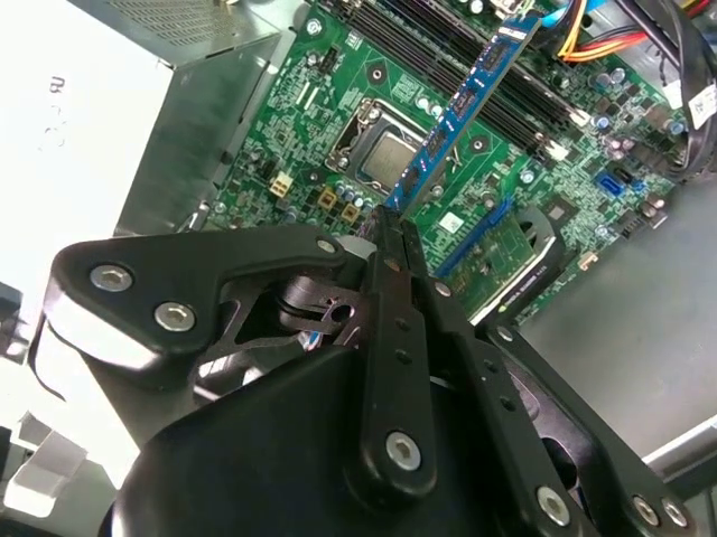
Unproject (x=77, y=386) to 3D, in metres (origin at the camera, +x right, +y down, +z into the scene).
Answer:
(-0.047, 0.021, 0.074)

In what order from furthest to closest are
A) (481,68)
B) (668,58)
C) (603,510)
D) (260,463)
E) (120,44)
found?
(668,58)
(481,68)
(120,44)
(603,510)
(260,463)

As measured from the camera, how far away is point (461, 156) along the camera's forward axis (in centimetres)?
28.0

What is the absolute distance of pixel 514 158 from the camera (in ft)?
0.913

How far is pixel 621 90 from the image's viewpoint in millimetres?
252

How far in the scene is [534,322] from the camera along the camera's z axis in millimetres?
336

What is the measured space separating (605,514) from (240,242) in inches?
3.64

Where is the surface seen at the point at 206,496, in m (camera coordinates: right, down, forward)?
(-0.018, 0.028, 0.054)

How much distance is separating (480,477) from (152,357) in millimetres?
58

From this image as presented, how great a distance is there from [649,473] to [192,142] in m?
0.199

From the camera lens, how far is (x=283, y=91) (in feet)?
0.878

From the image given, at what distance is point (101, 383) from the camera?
70 mm

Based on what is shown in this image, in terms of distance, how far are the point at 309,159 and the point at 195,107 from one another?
4.70 inches

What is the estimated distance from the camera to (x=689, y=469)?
7.17 inches

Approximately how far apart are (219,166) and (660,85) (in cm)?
27.5

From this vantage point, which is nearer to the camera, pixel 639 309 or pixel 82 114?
pixel 82 114

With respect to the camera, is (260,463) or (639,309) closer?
(260,463)

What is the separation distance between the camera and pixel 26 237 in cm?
16.3

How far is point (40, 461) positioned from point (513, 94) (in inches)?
15.01

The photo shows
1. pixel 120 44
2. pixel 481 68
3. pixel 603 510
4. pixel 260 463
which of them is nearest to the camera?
pixel 260 463

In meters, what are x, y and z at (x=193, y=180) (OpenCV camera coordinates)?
(-0.092, -0.048, 0.249)

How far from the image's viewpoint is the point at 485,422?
8.1cm

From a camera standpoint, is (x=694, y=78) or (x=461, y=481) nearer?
(x=461, y=481)
